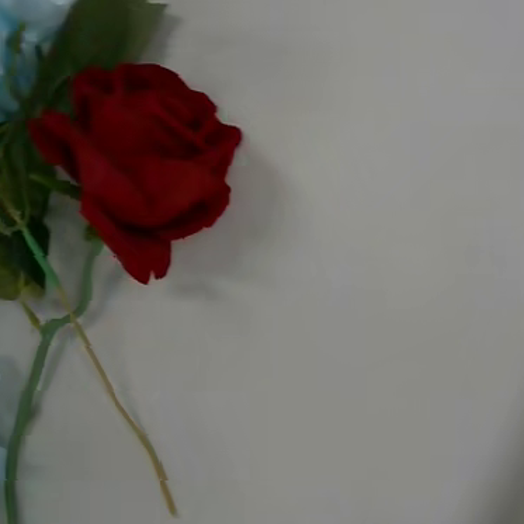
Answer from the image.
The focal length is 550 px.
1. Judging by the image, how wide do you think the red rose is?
approximately 3.2 inches
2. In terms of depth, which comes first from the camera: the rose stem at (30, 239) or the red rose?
the red rose
